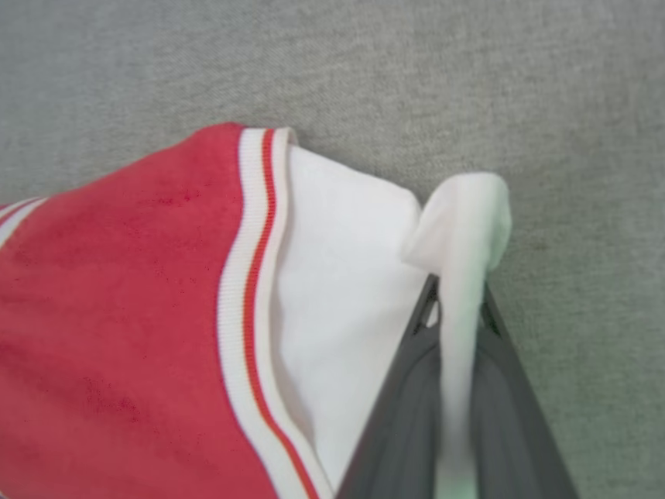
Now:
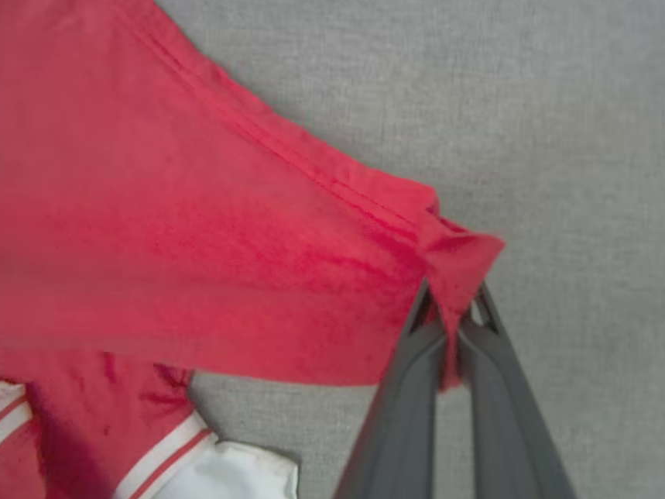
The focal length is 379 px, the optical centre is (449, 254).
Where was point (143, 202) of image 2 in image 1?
[121, 373]
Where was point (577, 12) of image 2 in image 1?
out of view
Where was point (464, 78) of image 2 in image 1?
[504, 107]
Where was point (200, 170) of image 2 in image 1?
[173, 321]
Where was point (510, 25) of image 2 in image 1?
[560, 7]
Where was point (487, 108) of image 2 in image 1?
[549, 144]
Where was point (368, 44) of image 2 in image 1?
[355, 95]
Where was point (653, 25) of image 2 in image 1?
out of view
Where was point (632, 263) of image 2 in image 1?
out of view
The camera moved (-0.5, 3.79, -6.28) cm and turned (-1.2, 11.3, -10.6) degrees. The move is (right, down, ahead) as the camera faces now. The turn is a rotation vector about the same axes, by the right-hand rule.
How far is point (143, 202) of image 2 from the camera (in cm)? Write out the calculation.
Same point in image 1: (121, 373)
Lens distortion: too large to triangulate
Depth by eye ~ 16.4 cm
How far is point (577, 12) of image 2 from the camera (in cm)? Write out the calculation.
Same point in image 1: out of view, so can't triangulate
Depth by eye ~ 18.4 cm
